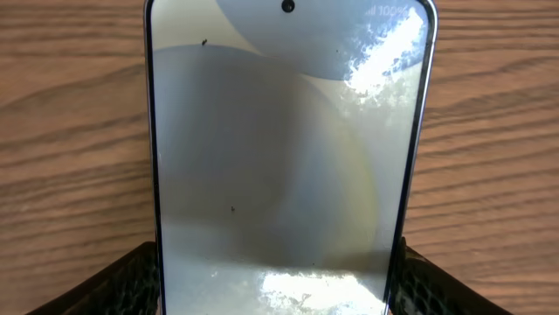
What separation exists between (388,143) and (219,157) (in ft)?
0.150

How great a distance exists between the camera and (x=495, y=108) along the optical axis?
0.450ft

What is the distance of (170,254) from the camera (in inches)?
3.42

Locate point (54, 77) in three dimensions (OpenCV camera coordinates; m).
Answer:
(-0.096, -0.034, 0.119)

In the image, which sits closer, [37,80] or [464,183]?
[37,80]

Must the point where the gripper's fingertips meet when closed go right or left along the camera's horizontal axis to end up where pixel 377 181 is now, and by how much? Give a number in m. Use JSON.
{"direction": "right", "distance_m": 0.028}

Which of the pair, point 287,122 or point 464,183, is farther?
point 464,183

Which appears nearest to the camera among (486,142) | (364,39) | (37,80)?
(364,39)

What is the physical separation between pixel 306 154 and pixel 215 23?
0.040 meters

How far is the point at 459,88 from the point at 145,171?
0.502ft

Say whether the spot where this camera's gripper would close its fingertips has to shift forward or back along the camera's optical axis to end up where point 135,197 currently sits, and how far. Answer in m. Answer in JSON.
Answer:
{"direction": "forward", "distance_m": 0.039}

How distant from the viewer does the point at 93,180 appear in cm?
13.1

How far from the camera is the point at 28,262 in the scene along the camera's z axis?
0.138m

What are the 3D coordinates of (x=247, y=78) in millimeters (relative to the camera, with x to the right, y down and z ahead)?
(-8, -20, 73)

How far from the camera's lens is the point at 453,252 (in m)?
0.155

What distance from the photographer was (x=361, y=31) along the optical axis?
69mm

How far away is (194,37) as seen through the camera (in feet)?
0.231

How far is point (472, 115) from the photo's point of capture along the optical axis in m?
0.137

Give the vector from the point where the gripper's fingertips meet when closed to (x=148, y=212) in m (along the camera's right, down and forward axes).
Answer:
(-0.062, -0.008, 0.041)

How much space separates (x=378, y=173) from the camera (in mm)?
78

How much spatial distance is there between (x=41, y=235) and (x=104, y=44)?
96 millimetres

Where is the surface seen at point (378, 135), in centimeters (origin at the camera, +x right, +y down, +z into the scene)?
(2.6, -0.6, 7.5)

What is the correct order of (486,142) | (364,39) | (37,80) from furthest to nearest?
(486,142) → (37,80) → (364,39)

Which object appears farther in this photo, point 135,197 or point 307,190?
point 135,197

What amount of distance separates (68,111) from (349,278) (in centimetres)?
13.3

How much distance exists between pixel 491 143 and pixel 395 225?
98 mm

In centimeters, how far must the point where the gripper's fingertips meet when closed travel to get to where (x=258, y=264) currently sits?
1.1
